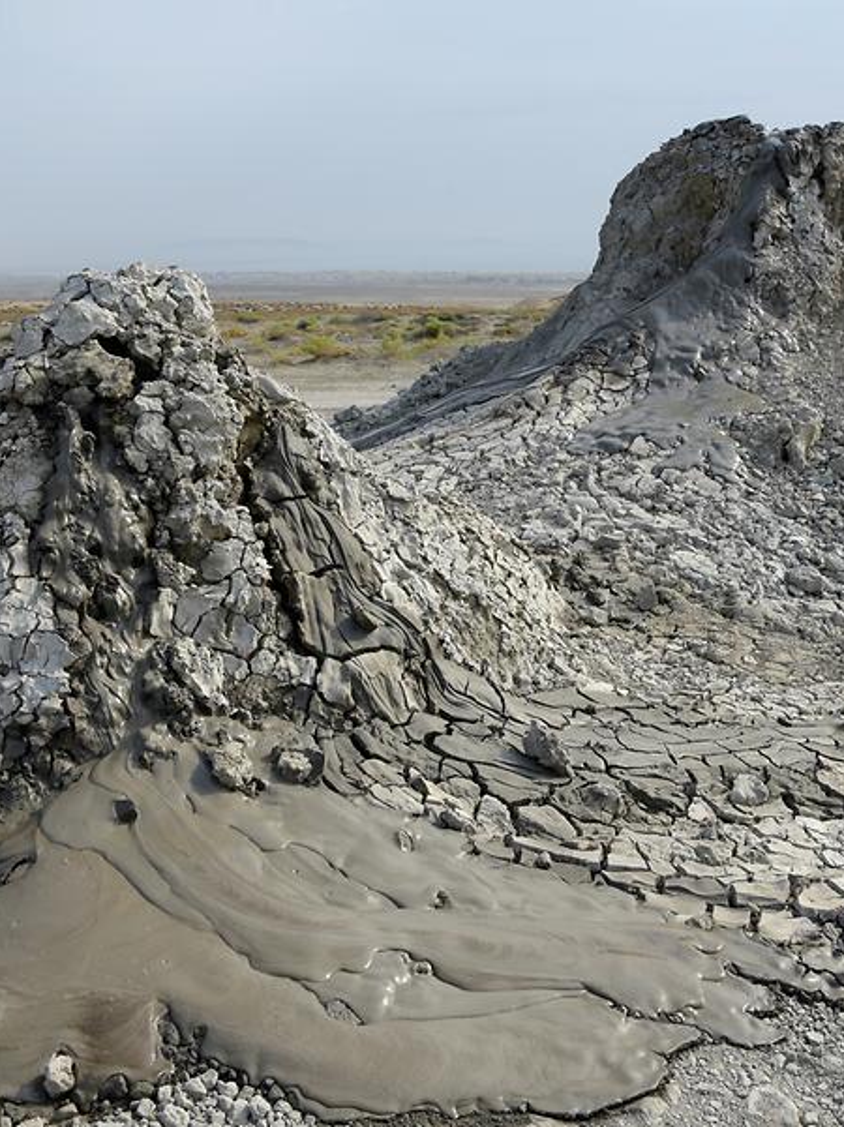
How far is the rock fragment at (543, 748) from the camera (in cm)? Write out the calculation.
Opposite edges: (525, 731), (571, 774)
Real size ≈ 24.6 cm
Size in pixels = √((571 - 525)² + (774 - 731)²) = 63 px
Focal length ≈ 1060 px
Depth = focal length · real size / size in pixels = 1060 · 24.6 / 63 = 413.9 cm
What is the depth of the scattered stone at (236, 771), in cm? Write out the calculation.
Opposite edges: (224, 741), (252, 795)
Real size ≈ 21.3 cm
Size in pixels = √((252 - 224)² + (795 - 741)²) = 61 px
Depth = focal length · real size / size in pixels = 1060 · 21.3 / 61 = 370.1 cm
